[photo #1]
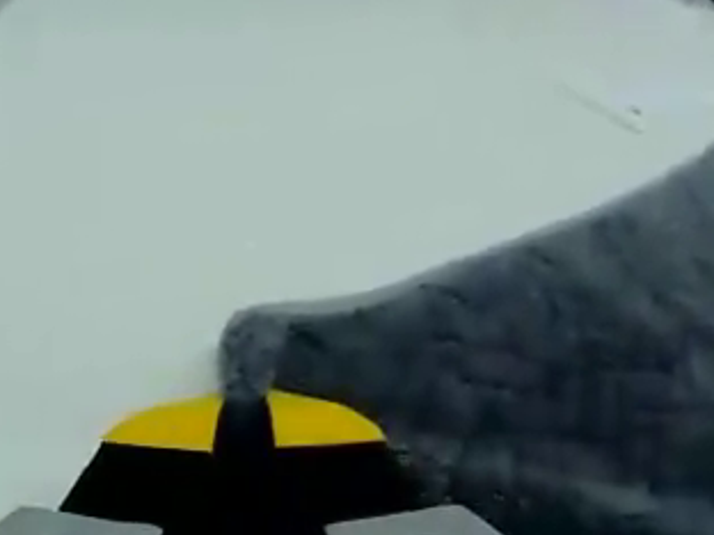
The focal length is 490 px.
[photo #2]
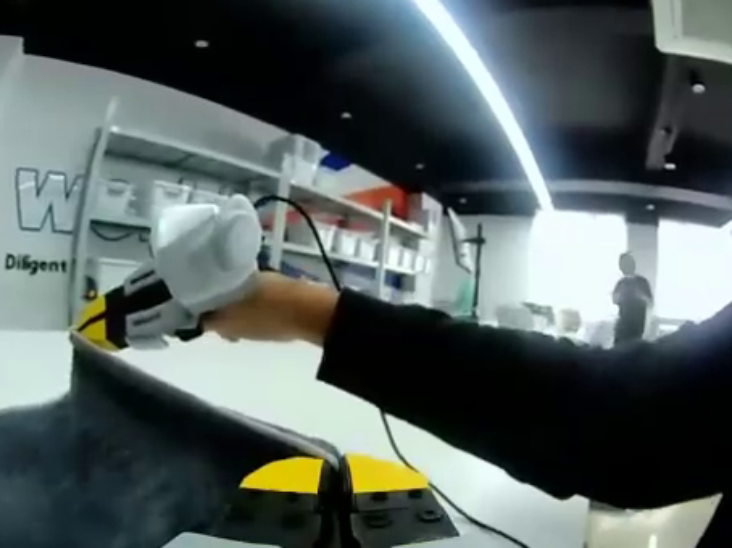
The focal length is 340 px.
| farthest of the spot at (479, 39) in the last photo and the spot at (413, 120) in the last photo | The spot at (413, 120) in the last photo. |
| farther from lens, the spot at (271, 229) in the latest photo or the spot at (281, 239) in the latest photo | The spot at (271, 229) in the latest photo. |
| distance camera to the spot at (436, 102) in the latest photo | 299.0 cm. |
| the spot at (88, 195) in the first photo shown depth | 18.1 cm. |
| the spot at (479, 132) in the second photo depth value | 348.6 cm. |
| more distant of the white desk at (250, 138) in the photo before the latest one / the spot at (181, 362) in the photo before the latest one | The white desk at (250, 138) in the photo before the latest one. |
